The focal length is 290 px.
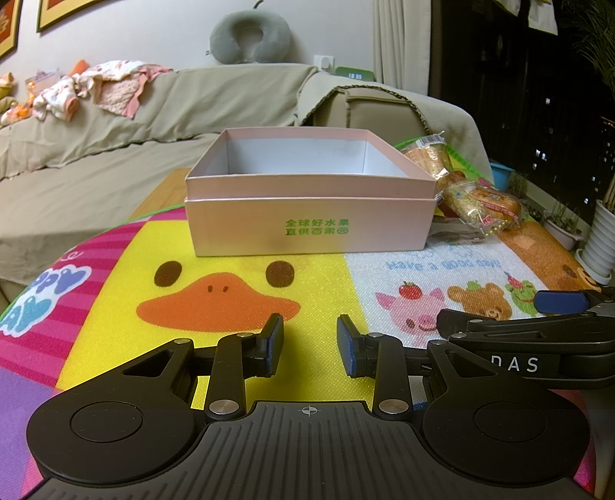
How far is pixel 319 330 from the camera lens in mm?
180

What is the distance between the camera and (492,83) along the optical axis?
5.247 ft

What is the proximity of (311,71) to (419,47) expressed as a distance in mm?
416

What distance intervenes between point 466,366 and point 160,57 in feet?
4.758

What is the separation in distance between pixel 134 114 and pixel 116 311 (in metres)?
1.074

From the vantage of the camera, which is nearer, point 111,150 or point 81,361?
point 81,361

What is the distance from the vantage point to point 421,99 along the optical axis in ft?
1.435

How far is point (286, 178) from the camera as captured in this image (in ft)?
0.684

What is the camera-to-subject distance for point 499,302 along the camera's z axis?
0.664 feet

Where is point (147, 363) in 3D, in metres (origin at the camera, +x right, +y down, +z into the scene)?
(-0.051, 0.035, 0.077)

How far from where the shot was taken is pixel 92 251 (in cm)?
22.5

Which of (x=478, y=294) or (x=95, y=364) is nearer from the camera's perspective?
(x=95, y=364)

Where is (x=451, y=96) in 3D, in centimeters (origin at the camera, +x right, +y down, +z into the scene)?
(45.4, -50.0, 73.3)

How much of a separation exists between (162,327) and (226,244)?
0.088m

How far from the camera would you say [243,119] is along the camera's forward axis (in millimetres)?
965

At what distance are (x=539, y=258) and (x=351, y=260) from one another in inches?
9.01

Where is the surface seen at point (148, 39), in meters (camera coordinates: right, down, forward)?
(-0.730, -0.983, 0.889)

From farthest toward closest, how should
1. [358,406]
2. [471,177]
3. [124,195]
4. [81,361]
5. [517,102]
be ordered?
[517,102]
[124,195]
[471,177]
[81,361]
[358,406]

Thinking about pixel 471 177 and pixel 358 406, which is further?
pixel 471 177

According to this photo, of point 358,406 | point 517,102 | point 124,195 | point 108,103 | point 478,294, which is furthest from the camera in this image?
point 517,102

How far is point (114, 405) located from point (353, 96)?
1.619 ft

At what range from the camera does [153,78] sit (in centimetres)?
84.0

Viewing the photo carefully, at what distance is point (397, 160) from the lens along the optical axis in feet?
0.912
